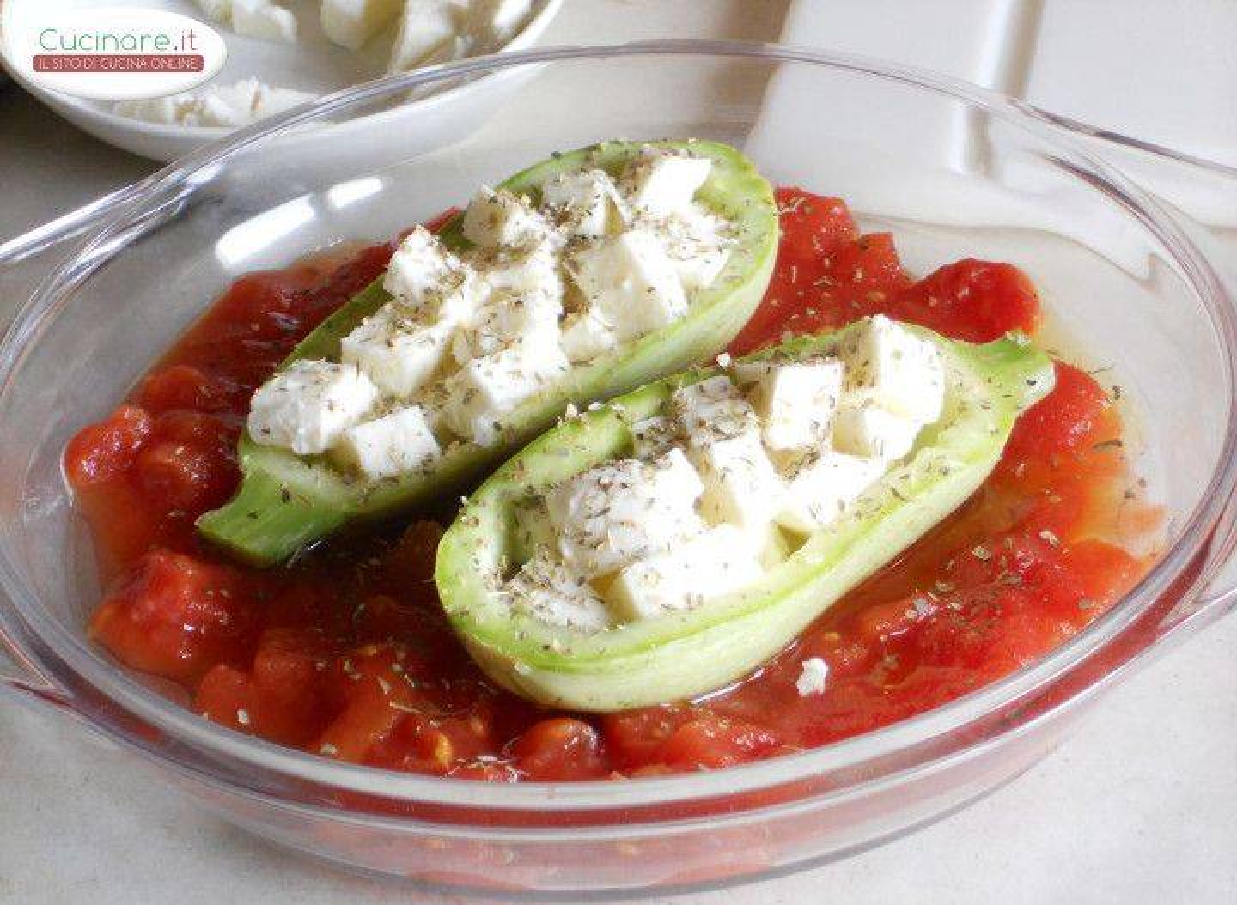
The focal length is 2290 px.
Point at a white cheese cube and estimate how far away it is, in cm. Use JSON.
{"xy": [684, 576], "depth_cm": 44.4}
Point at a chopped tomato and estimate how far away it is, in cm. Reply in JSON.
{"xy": [177, 615], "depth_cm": 47.8}
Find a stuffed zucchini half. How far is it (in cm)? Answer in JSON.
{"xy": [746, 514], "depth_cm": 45.1}
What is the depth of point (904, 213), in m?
0.601
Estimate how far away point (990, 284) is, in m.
0.542
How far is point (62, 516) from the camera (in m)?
0.522
